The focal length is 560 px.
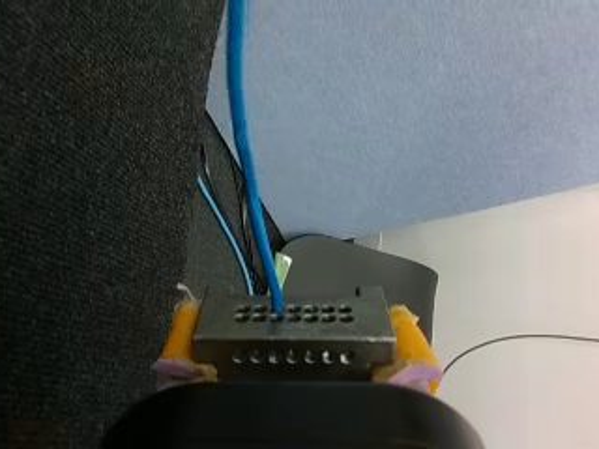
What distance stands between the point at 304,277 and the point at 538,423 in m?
0.390

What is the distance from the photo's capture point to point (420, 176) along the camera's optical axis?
0.756 metres

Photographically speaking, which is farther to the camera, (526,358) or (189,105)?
(526,358)

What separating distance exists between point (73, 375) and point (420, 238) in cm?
74.4

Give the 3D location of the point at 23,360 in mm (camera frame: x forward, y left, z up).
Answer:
(293, 145, -71)

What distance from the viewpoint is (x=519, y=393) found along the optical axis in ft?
2.714

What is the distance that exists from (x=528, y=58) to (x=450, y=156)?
0.146 meters

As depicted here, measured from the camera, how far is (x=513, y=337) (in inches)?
33.57

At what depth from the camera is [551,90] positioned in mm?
657

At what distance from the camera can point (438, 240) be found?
964 millimetres

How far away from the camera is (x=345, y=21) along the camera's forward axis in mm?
631

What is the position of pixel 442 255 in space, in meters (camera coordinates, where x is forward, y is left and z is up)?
(0.954, -0.241, -0.052)

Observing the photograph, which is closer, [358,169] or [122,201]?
[122,201]

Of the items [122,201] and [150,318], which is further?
[150,318]

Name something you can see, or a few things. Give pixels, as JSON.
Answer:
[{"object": "dark grey rectangular connector", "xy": [291, 335]}]

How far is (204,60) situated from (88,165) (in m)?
0.168

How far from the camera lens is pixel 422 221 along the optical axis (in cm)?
80.5

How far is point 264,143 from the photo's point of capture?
2.463 ft
